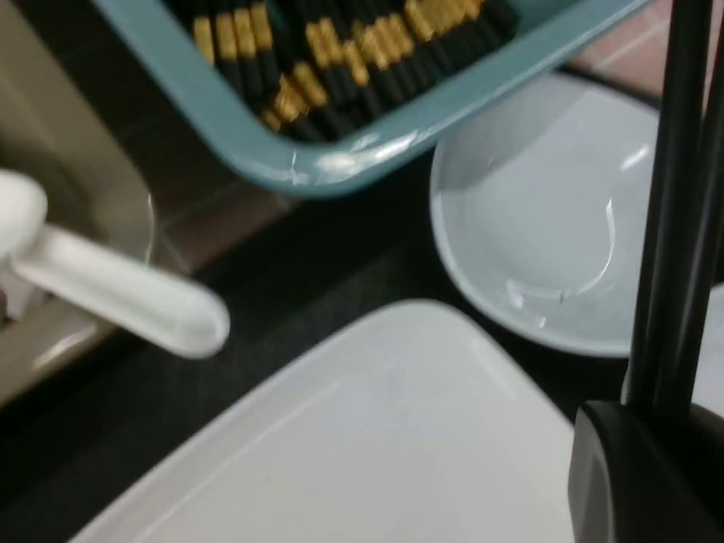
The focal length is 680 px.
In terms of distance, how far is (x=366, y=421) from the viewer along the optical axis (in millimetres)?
248

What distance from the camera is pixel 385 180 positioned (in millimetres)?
283

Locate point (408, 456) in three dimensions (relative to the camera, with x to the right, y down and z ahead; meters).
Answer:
(0.017, 0.068, 0.249)

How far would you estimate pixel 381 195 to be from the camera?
281mm

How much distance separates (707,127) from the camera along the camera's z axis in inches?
3.60

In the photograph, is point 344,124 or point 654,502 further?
point 344,124

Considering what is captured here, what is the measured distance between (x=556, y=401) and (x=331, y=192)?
0.471 feet

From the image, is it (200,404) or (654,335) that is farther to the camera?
(200,404)

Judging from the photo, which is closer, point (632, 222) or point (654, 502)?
point (654, 502)

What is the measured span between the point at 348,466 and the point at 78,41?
0.191 meters

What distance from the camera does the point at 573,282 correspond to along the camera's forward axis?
0.288 m

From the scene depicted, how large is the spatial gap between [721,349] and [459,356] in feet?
0.447

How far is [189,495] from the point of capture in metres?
0.224

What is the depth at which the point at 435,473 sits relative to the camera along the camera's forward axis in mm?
251

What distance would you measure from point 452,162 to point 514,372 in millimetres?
88

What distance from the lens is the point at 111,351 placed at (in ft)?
0.769

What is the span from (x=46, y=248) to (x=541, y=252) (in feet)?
0.657

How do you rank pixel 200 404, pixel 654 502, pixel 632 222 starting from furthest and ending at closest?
1. pixel 632 222
2. pixel 200 404
3. pixel 654 502

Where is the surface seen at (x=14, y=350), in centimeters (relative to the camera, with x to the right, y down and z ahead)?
(-7.7, 1.7, 15.4)

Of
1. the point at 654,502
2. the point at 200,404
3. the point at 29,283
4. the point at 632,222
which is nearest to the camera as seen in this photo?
the point at 654,502

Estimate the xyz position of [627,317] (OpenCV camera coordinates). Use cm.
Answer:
(10.8, 1.9, 27.3)

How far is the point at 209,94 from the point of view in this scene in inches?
7.42

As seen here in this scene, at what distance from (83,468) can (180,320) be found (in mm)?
105
